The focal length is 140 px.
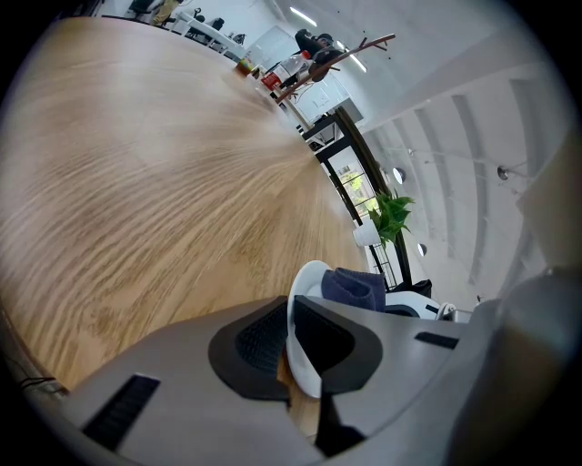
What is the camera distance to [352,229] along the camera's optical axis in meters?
0.581

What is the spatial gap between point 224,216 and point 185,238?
35mm

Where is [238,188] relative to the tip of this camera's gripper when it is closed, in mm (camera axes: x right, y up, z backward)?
(-56, 93, -10)

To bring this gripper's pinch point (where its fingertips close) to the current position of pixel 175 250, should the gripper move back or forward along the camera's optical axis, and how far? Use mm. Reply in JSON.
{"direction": "back", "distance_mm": 48}

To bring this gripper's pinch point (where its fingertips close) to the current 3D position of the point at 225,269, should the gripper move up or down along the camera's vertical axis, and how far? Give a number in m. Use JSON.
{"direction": "up", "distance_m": 0.028}

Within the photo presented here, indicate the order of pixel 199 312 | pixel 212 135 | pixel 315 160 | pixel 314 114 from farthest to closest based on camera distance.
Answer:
pixel 314 114 → pixel 315 160 → pixel 212 135 → pixel 199 312

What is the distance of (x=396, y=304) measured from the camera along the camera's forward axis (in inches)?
5.10

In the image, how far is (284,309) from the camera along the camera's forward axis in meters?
0.095

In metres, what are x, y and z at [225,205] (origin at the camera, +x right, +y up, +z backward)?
(-0.051, 0.021, -0.102)

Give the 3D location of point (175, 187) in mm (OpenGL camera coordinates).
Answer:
(-75, 28, -72)

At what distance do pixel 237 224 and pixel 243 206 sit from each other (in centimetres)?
2.0

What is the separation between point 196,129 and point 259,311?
6.51 inches

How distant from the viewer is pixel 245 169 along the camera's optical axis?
13.8 cm

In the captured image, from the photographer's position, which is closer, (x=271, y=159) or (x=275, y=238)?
(x=275, y=238)

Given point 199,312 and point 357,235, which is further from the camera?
point 357,235

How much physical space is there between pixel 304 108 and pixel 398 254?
500.0 centimetres

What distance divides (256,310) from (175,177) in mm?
103

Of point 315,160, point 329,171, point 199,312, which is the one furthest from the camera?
point 329,171

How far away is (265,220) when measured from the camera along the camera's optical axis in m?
0.136

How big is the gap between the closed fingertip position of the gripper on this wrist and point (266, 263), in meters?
0.039

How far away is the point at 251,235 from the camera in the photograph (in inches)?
4.45

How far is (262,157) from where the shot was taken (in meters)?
0.179

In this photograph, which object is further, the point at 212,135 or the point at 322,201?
the point at 322,201

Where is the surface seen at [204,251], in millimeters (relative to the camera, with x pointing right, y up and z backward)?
(-53, -13, -76)

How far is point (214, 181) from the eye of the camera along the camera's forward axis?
10.0 centimetres

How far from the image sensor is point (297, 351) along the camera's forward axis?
10.0cm
